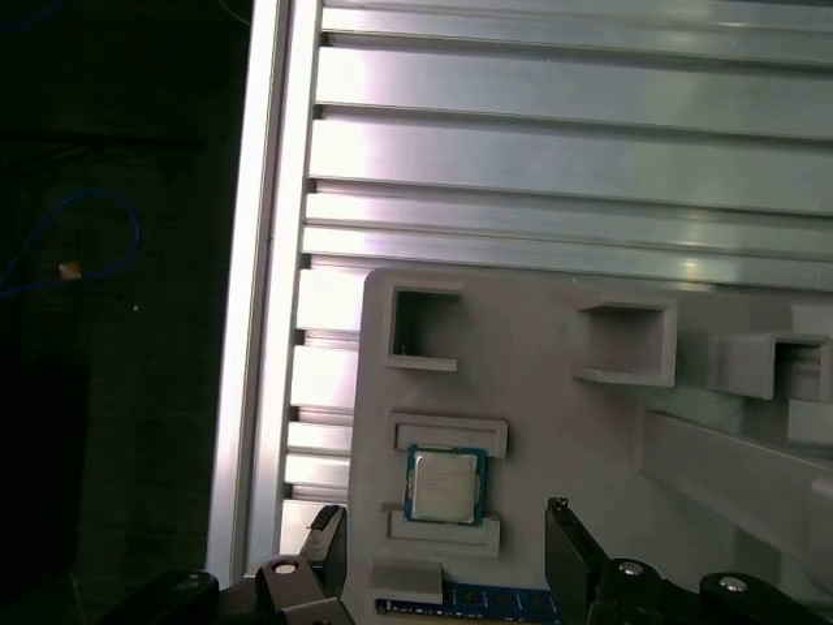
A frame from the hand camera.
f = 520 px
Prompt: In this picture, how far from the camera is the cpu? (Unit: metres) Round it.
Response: The cpu sits 0.24 m from the camera.

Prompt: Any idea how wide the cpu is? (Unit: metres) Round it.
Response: The physical width of the cpu comes out to 0.04 m.

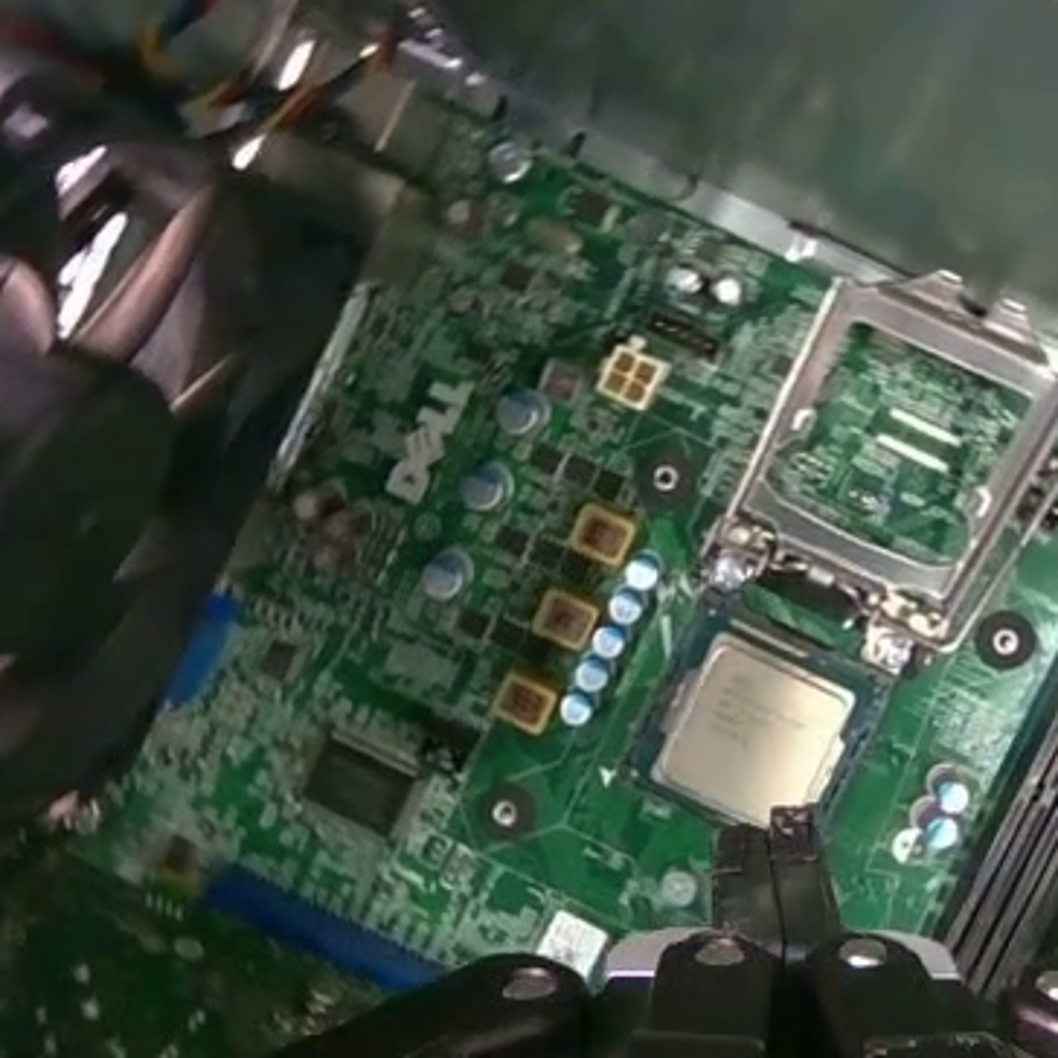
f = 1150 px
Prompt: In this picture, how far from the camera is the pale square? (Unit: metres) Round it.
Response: The pale square sits 0.23 m from the camera.

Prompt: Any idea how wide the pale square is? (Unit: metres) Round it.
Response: The physical width of the pale square comes out to 0.03 m.

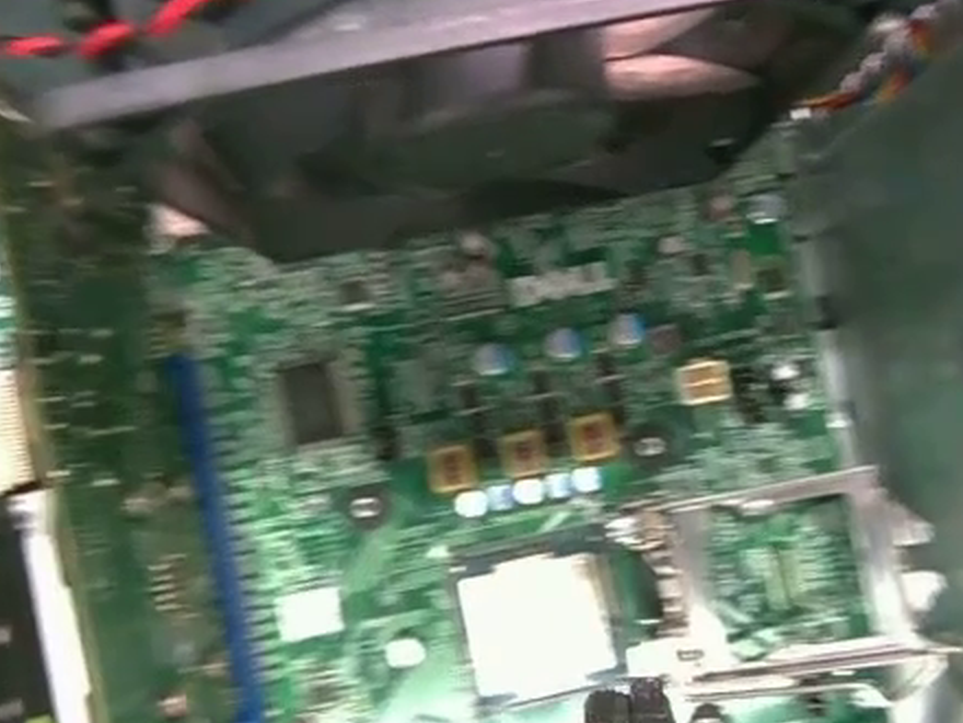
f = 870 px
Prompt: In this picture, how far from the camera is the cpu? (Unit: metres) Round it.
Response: The cpu sits 0.22 m from the camera.

